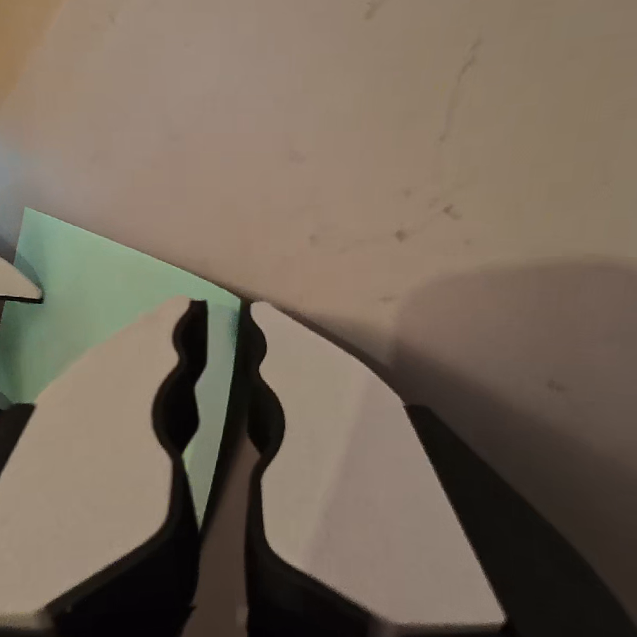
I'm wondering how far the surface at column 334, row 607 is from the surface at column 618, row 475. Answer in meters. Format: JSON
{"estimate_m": 0.063}
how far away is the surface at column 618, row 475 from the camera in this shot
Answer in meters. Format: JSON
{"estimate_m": 0.104}
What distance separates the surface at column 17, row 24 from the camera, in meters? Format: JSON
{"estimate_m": 0.258}
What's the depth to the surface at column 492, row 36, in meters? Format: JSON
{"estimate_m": 0.127}
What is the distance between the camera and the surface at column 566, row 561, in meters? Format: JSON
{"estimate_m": 0.075}
